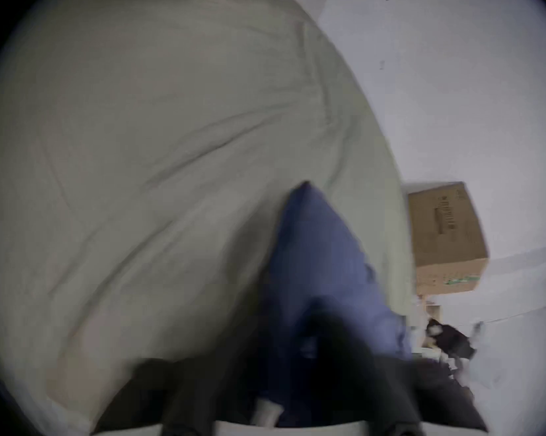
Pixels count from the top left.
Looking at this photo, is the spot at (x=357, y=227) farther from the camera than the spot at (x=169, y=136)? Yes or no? yes
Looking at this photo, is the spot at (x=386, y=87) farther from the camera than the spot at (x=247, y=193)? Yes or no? yes
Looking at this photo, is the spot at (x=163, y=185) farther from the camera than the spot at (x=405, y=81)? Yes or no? no
